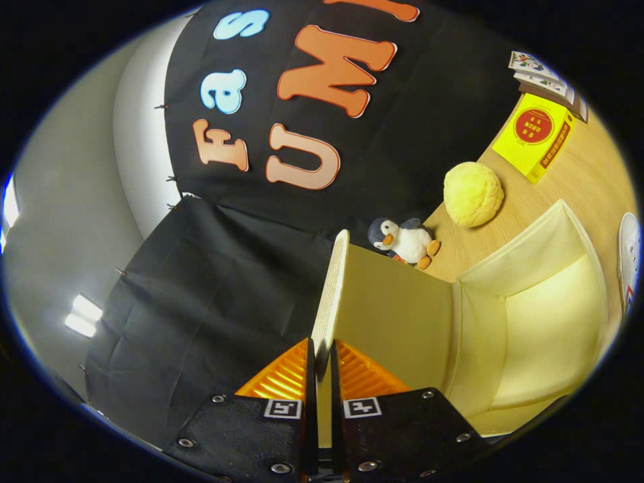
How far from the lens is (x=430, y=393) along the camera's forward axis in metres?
0.06

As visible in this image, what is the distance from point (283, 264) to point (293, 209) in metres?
0.32

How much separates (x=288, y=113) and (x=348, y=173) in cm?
36.0

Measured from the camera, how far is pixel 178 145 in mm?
880

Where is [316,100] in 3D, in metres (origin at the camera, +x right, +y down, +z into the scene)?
(-0.015, -0.541, 0.594)

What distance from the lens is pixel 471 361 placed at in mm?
186

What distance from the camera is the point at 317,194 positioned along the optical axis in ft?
3.20

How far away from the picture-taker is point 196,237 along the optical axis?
40.18 inches

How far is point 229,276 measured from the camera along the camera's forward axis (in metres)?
0.94

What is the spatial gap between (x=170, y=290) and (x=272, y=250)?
55.4 cm

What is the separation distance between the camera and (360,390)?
0.08 metres

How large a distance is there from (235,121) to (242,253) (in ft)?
2.30

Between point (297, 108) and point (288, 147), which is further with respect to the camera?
point (288, 147)

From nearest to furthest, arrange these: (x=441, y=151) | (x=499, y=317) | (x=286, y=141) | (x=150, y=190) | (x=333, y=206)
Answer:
(x=499, y=317) → (x=441, y=151) → (x=286, y=141) → (x=333, y=206) → (x=150, y=190)

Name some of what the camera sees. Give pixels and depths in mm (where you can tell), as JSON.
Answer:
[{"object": "booklet", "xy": [544, 73]}, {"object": "yellow box", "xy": [534, 133]}, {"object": "small penguin plush", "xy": [407, 241], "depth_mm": 630}, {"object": "wooden table", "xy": [587, 178]}, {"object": "yellow round plush", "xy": [473, 195], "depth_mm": 378}, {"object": "white shoe", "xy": [628, 257]}]

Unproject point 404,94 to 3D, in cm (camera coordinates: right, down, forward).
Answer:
(25.3, -52.2, 49.6)

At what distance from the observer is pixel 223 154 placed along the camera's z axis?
0.89 m

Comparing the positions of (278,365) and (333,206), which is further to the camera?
(333,206)
